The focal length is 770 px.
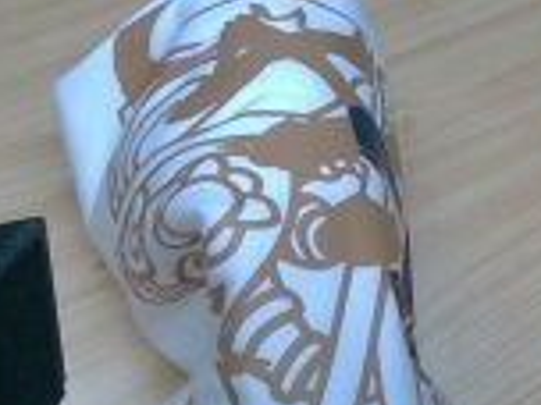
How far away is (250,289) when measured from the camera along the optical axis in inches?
5.94

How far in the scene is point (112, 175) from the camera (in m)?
0.225

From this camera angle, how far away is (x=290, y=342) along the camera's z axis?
0.476 ft

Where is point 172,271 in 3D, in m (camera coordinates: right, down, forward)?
(-0.024, 0.017, 0.192)

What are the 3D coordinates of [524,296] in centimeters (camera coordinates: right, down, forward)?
(8.8, 3.3, 26.0)

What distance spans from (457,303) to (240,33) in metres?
0.115

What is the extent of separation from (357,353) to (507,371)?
0.112 meters

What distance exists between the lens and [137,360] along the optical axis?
0.797 ft

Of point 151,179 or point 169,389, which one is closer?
point 151,179

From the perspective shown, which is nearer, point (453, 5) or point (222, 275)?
point (222, 275)

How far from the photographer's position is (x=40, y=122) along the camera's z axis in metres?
0.319

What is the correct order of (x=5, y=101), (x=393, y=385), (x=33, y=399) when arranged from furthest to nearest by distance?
(x=5, y=101) → (x=393, y=385) → (x=33, y=399)

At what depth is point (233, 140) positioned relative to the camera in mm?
184

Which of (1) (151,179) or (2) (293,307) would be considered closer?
(2) (293,307)

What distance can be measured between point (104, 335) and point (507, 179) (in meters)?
0.162

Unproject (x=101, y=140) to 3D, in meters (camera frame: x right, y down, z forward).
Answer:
(-0.054, -0.020, 0.254)

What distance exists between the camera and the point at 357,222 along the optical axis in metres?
0.169

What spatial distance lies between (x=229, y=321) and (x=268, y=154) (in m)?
0.045

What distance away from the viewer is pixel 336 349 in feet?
0.479

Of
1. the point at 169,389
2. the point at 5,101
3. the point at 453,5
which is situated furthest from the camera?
the point at 453,5

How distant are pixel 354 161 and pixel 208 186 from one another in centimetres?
3.6

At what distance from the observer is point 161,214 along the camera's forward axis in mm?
180
